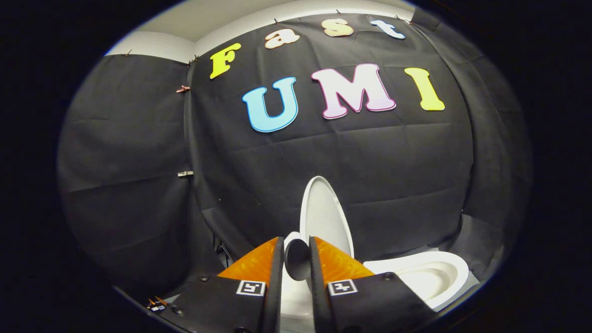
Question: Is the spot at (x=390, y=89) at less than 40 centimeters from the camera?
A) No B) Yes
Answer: A

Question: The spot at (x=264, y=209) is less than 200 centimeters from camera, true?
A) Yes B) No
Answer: A

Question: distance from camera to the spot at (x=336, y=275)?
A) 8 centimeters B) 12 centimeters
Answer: A

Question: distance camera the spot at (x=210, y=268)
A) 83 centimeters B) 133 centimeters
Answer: A

